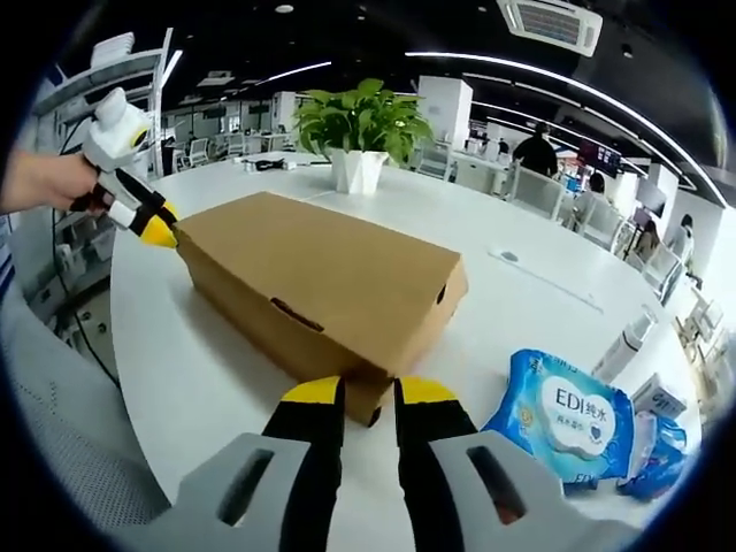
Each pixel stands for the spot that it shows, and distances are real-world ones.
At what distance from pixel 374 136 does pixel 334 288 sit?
1.795 feet

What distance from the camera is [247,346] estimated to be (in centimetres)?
21.3

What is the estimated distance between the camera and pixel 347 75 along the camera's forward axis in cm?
449.4

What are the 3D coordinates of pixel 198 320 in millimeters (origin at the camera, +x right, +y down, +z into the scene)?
(-201, 56, 229)

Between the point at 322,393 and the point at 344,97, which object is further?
the point at 344,97

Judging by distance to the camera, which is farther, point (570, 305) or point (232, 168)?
point (232, 168)

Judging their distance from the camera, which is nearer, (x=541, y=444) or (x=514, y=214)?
(x=541, y=444)

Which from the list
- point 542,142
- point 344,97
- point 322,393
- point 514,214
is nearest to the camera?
point 322,393

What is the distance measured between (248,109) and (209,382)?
7.644 meters

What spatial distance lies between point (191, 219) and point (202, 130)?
23.507 ft

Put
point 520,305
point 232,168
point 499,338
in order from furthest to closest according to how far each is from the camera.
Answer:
point 232,168
point 520,305
point 499,338

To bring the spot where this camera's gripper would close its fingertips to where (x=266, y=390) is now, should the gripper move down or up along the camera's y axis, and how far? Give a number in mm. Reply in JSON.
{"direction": "down", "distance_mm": 47}

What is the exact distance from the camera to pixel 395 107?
54.9cm

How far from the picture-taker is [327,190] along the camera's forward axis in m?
0.680

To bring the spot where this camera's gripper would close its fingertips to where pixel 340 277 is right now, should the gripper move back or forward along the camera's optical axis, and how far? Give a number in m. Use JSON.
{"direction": "forward", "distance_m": 0.028}

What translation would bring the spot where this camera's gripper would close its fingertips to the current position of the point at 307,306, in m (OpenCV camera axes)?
(-0.046, -0.036, 0.005)

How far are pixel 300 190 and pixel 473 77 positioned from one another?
570.4 cm

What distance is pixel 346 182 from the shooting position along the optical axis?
2.111 ft

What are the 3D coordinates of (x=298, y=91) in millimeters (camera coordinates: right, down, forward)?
(-1971, -5004, 5114)

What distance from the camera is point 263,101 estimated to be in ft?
17.283

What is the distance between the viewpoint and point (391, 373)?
106mm

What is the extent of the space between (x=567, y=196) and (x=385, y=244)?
123.33 inches

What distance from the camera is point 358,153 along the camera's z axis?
57.3 cm

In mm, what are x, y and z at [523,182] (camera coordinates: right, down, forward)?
(1272, -745, 1611)

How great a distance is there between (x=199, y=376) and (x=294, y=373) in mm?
103

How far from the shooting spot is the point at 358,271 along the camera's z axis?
0.533ft

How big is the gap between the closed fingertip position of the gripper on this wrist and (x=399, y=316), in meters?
0.032
